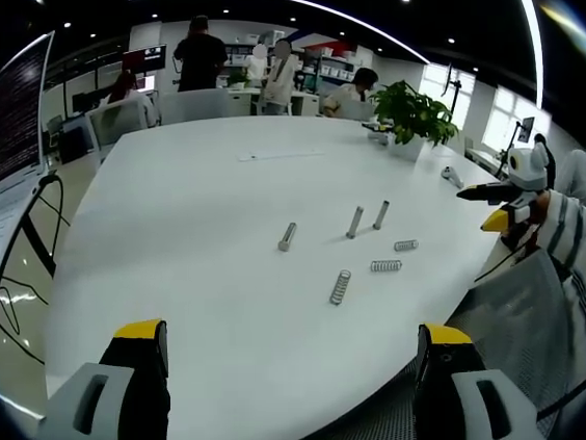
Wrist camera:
> checking depth order, the surface at (x=411, y=79) or the surface at (x=473, y=326) nearer the camera?
Options: the surface at (x=411, y=79) | the surface at (x=473, y=326)
the surface at (x=473, y=326)
> Not the pixel distance, the real one: how far is the surface at (x=390, y=261) from the surface at (x=217, y=197)?
Options: 13 in | 27 in | 19 in
13 in
> I need to know: is the surface at (x=328, y=184) over 8 in from the camera?
Options: No | Yes
Yes
> which one closer to camera, the surface at (x=217, y=197) or the surface at (x=390, y=261)?
Options: the surface at (x=217, y=197) | the surface at (x=390, y=261)
the surface at (x=390, y=261)
